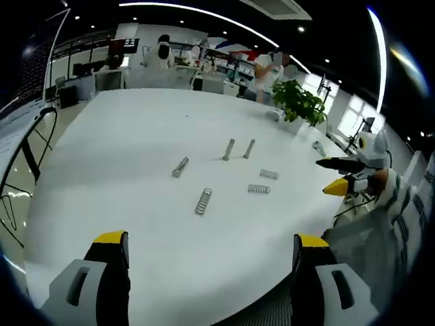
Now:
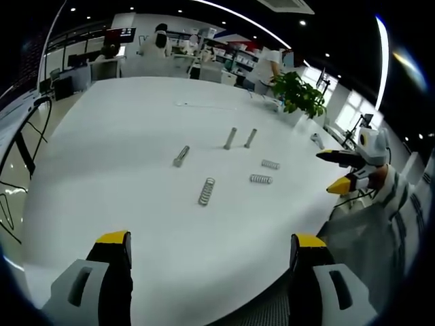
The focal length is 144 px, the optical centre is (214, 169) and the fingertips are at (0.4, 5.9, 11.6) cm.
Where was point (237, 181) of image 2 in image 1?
[235, 191]
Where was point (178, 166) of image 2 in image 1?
[177, 177]
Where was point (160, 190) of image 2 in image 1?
[158, 200]
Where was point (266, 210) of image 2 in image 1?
[264, 219]
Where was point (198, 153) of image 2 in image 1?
[197, 165]
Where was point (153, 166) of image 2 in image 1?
[152, 176]
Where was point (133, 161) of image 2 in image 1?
[134, 172]
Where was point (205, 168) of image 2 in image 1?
[203, 179]
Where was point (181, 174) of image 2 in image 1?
[180, 185]
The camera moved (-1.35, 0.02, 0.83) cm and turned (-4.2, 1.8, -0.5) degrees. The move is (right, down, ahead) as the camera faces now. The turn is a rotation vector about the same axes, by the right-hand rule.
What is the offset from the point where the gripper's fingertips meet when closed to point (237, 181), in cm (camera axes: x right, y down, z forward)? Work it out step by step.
Same point in image 1: (235, 191)
Lens distortion: small
With the camera's turn undone = (235, 191) rotated by (4.2, -1.8, 0.5) degrees = (230, 180)
Shift in x = 230 - 237 = -7 px, too small to triangulate
Depth ~ 28.8 cm
Right of the camera = (x - centre x) * depth / focal length = (237 - 214) * 28.8 / 144 = 4.6 cm
Down from the camera = (y - centre y) * depth / focal length = (181 - 169) * 28.8 / 144 = 2.4 cm
Offset = (right, down, depth) - fingertips = (4.6, 2.4, 28.8) - (0.4, 5.9, 11.6) = (4.2, -3.5, 17.2) cm
Is that point where the fingertips would close? no
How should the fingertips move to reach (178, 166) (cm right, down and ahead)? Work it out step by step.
Same point in image 1: (177, 177)
Lens distortion: small
With the camera's turn undone = (177, 177) rotated by (4.2, -1.8, 0.5) degrees = (172, 166)
Shift in x = 172 - 178 = -6 px, too small to triangulate
Depth ~ 27.2 cm
Right of the camera = (x - centre x) * depth / focal length = (178 - 214) * 27.2 / 144 = -6.8 cm
Down from the camera = (y - centre y) * depth / focal length = (166 - 169) * 27.2 / 144 = -0.6 cm
Offset = (right, down, depth) - fingertips = (-6.8, -0.6, 27.2) - (0.4, 5.9, 11.6) = (-7.2, -6.5, 15.6) cm
Is that point where the fingertips would close? no
